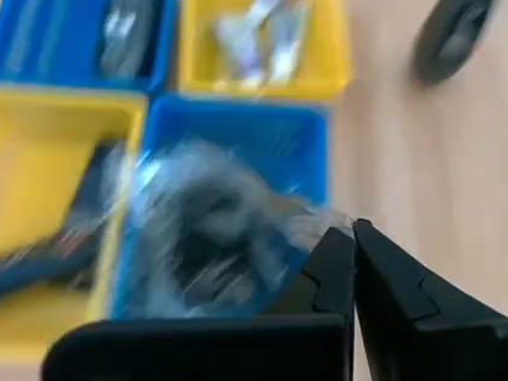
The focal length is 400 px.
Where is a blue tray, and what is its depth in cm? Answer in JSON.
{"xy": [43, 50], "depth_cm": 29.8}
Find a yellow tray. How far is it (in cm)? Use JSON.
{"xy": [18, 138], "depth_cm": 27.7}
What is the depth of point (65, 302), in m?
0.252
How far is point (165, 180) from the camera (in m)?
0.219
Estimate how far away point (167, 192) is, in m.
0.216
